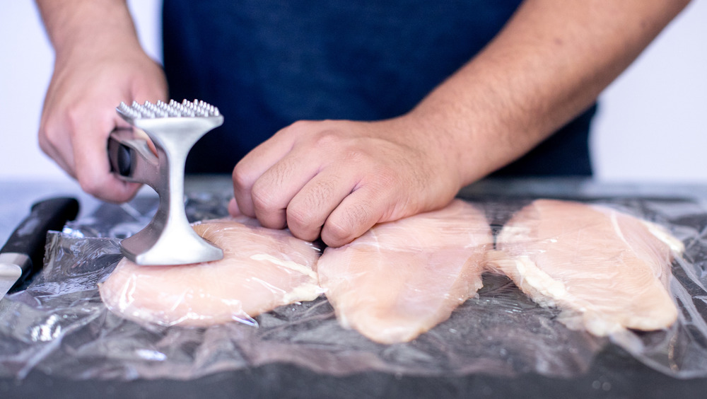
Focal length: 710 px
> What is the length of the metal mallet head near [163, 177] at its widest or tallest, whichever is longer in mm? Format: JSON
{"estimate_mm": 102}
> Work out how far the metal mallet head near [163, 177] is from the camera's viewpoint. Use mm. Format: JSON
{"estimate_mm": 451}
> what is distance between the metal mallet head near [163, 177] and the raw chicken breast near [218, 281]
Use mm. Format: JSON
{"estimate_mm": 75}
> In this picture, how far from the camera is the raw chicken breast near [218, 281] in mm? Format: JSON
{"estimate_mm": 449}
